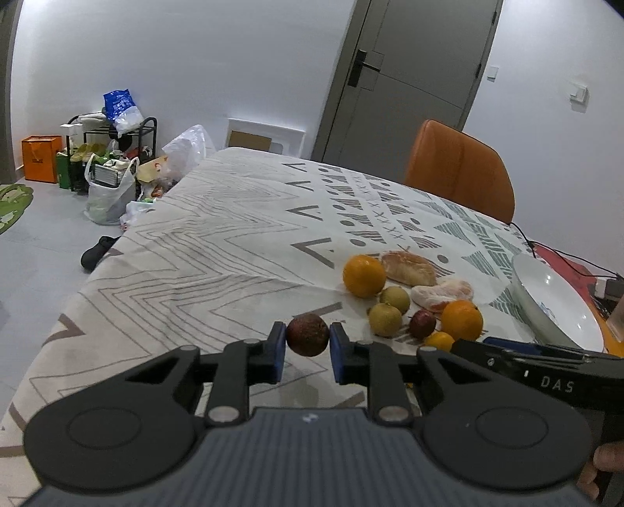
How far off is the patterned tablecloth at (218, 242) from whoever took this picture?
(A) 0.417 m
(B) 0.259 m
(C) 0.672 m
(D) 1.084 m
B
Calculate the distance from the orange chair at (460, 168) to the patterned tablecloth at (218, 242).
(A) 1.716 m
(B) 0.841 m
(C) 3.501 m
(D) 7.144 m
B
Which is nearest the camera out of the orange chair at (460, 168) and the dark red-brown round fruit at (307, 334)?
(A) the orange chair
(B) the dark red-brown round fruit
B
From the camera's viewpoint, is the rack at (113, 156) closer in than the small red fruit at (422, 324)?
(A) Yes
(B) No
B
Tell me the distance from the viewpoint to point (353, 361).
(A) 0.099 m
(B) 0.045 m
A
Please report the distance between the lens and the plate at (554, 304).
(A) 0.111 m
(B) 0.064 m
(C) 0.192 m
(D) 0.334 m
D
